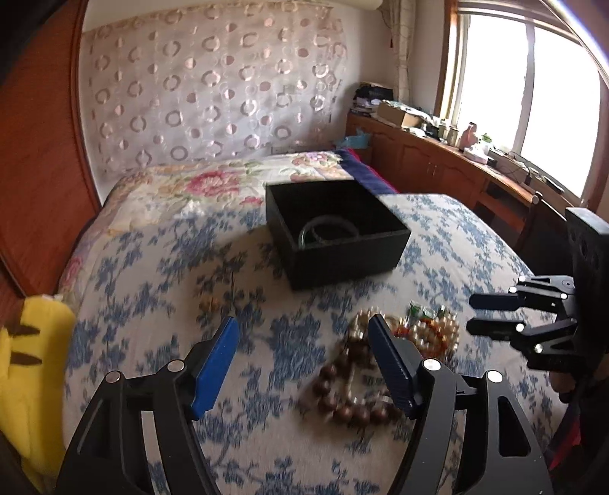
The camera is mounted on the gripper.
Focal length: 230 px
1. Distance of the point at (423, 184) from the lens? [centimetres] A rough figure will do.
144 cm
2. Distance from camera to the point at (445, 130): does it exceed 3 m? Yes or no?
no
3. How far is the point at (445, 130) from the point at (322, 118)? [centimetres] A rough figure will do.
112 cm
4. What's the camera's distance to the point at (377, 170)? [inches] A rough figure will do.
72 in
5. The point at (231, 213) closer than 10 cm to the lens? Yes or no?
no
